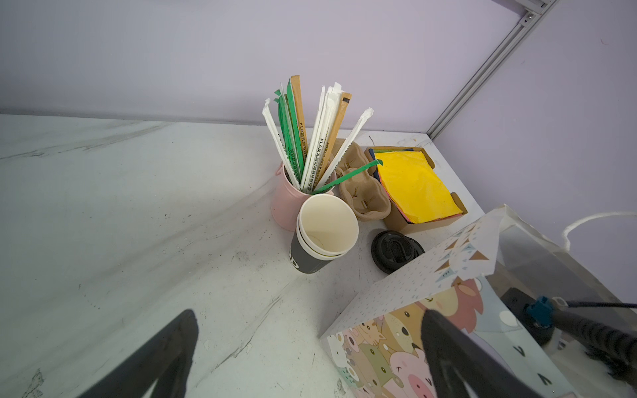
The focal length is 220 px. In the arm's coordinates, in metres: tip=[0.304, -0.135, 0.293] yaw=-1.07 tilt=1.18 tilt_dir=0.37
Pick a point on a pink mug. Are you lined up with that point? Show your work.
Pink mug: pixel (288, 199)
Where the gripper would land, going straight down: (250, 372)
Gap right in the picture ≈ 0.017 m
Gap up in the picture ≈ 0.207 m
Picture right, in the arm's axes = (cos(yaw), sin(yaw)) = (cos(-1.07), sin(-1.07)) = (0.480, -0.877)
Picture up, in the arm's axes = (-sin(yaw), cos(yaw)) = (0.877, 0.480)
Move = gap right × picture right + gap up × picture up = 0.017 × (0.480, -0.877) + 0.207 × (0.877, 0.480) = (0.190, 0.084) m
New position = tip + move = (0.304, -0.135) + (0.190, 0.084) = (0.494, -0.051) m
Distance to move = √(0.190² + 0.084²) = 0.208 m
Lined up (within 0.02 m)? 0.208 ≥ 0.02, so no
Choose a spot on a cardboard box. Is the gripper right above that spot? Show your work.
Cardboard box: pixel (394, 220)
Where the gripper would land, going straight down: (250, 372)
Gap right in the picture ≈ 0.261 m
Gap up in the picture ≈ 0.249 m
Picture right, in the arm's axes = (cos(yaw), sin(yaw)) = (cos(-1.07), sin(-1.07)) = (0.480, -0.877)
Picture up, in the arm's axes = (-sin(yaw), cos(yaw)) = (0.877, 0.480)
Move = gap right × picture right + gap up × picture up = 0.261 × (0.480, -0.877) + 0.249 × (0.877, 0.480) = (0.344, -0.109) m
New position = tip + move = (0.304, -0.135) + (0.344, -0.109) = (0.648, -0.244) m
Distance to move = √(0.344² + (-0.109)²) = 0.361 m
Lined up (within 0.02 m)? 0.361 ≥ 0.02, so no
